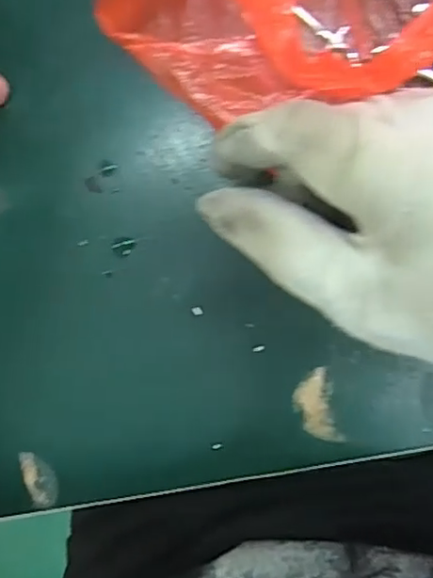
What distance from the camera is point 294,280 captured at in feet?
0.626

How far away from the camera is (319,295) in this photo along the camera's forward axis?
18.9 centimetres

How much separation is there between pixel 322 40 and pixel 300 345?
0.137m

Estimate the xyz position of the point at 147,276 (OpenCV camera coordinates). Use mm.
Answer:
(-33, -6, 287)

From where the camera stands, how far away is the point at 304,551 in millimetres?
336

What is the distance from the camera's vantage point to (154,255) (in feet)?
0.932

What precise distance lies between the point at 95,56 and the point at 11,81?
4.2 cm

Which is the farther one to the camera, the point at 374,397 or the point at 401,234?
the point at 374,397

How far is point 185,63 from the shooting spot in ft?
0.778

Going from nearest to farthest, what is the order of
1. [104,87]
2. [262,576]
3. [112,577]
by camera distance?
1. [104,87]
2. [262,576]
3. [112,577]

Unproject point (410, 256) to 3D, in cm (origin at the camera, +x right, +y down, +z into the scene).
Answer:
(5.3, -0.9, 16.5)

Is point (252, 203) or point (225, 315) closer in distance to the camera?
point (252, 203)

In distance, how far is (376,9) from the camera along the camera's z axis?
0.828ft

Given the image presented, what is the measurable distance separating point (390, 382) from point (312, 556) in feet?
0.375

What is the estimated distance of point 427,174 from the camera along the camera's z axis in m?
0.154

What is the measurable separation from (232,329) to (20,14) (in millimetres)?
178

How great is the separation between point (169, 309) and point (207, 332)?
21 mm

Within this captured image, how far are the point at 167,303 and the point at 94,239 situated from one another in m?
0.047

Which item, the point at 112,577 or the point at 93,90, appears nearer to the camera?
the point at 93,90

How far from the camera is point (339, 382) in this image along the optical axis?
28.7 cm

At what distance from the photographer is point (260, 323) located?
11.18 inches

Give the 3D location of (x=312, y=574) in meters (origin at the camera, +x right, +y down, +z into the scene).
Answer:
(0.050, 0.151, 0.327)

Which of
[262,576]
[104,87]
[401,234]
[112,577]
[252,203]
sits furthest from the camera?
[112,577]
